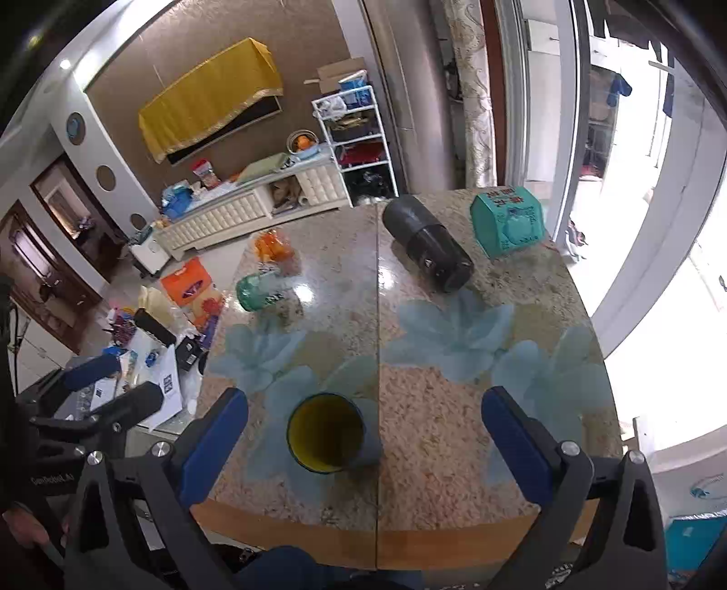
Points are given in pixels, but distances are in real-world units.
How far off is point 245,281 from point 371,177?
57.42 inches

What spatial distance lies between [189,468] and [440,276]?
14.02 inches

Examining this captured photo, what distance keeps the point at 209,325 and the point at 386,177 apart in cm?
134.8

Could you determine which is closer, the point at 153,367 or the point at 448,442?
the point at 448,442

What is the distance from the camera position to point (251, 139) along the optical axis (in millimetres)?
1613

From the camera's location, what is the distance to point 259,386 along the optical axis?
396 mm

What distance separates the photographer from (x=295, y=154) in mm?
1584

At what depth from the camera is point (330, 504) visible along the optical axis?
278 millimetres

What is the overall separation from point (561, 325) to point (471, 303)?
0.465 feet

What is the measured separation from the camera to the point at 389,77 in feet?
3.56

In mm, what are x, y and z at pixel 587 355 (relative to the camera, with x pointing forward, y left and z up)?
(291, -305, -64)

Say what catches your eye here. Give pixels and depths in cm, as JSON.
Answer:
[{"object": "hexagonal box", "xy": [507, 223], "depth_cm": 34.6}, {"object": "cylindrical speaker", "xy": [427, 245], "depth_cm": 38.0}, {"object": "tabletop", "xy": [432, 409], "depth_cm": 32.0}, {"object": "jar", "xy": [261, 291], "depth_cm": 44.1}, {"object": "cup", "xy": [328, 434], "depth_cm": 30.5}]

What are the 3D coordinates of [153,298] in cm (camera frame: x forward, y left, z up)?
(91.0, 88.0, 4.5)

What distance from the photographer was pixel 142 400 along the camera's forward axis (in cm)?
10.4

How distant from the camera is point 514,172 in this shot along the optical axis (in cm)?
136.5

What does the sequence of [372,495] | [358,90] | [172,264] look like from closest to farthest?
[372,495] → [358,90] → [172,264]

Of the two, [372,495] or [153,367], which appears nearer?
[372,495]

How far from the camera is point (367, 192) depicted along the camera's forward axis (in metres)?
1.74
